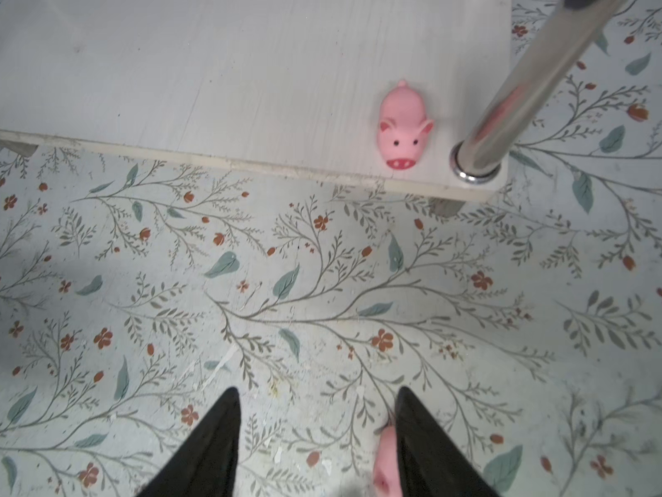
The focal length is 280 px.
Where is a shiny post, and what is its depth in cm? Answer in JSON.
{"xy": [491, 129], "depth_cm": 14.8}
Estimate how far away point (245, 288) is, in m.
0.245
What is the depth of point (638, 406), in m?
0.187
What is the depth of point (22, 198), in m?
0.305
